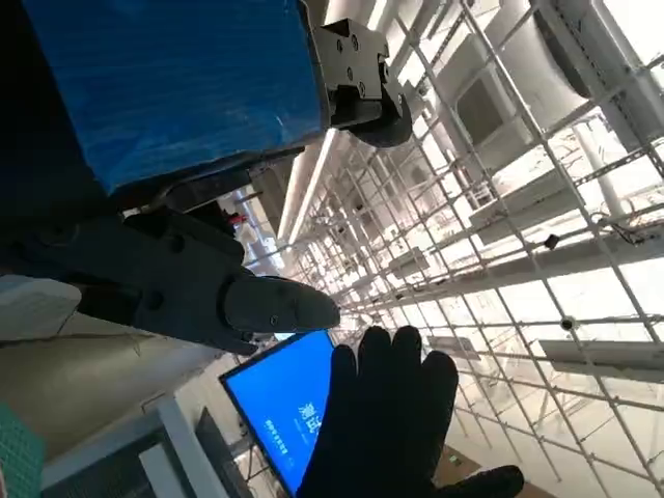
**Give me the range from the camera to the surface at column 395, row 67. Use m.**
Around 3.499 m.

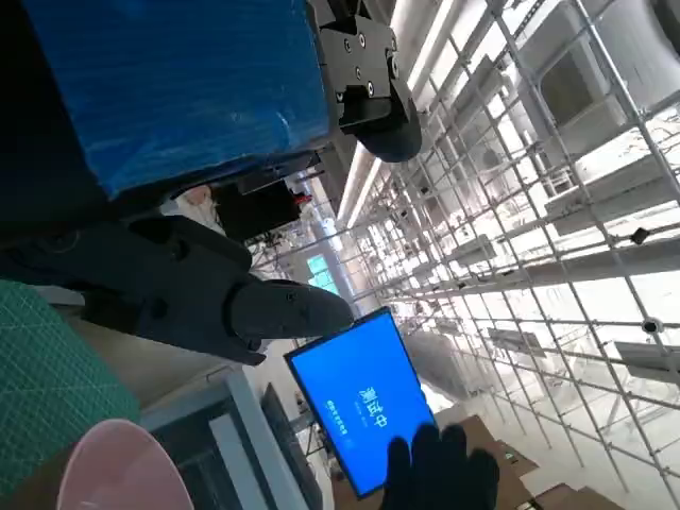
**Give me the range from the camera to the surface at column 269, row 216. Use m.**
Around 1.972 m.

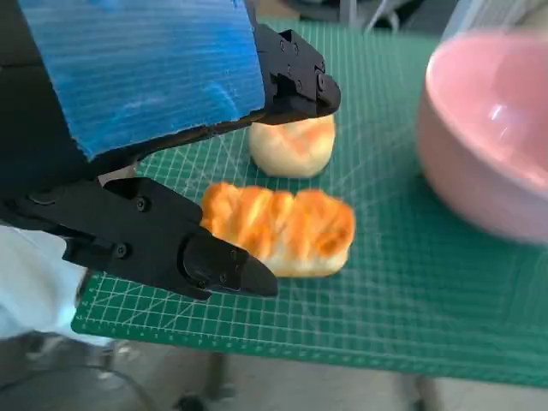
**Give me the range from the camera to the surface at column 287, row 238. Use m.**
Around 0.211 m.

